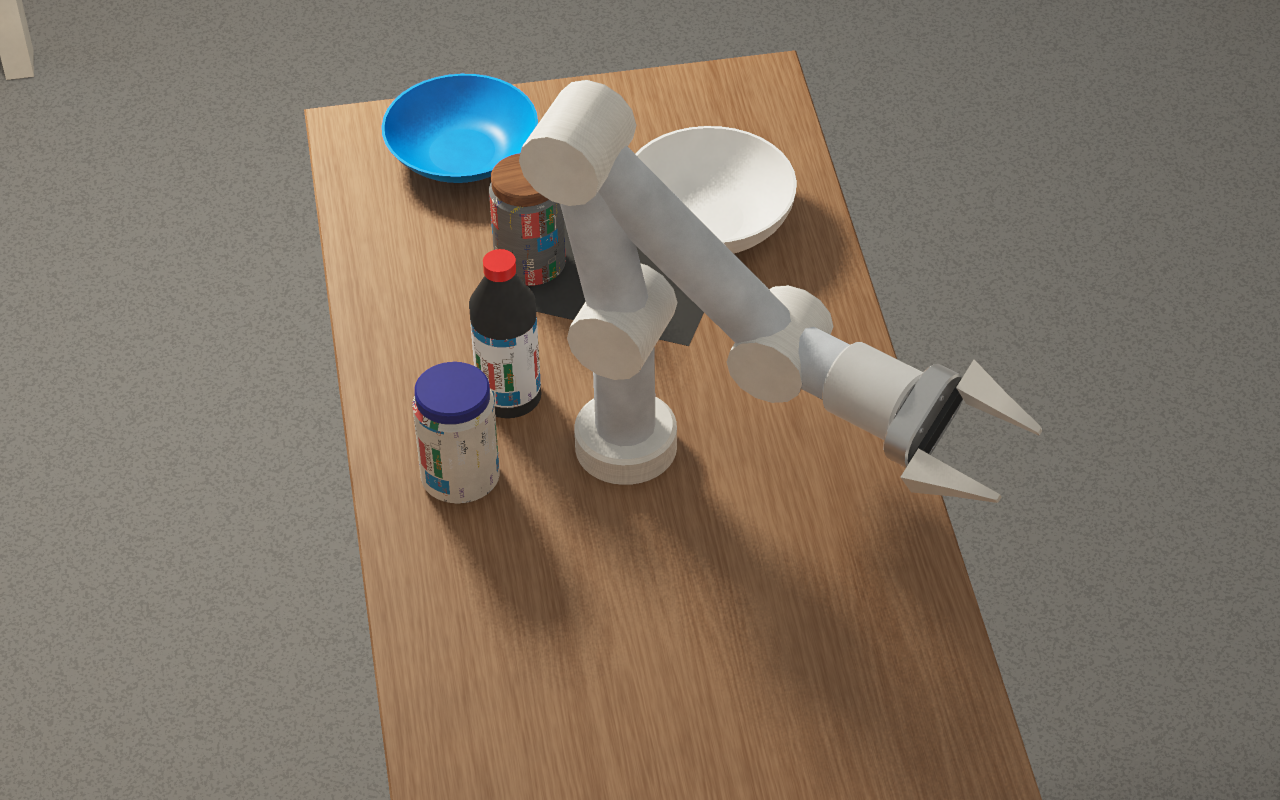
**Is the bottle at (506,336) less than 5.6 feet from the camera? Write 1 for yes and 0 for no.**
0

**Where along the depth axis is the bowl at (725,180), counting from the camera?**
9.0 feet.

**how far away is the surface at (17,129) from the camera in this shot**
13.7 feet.

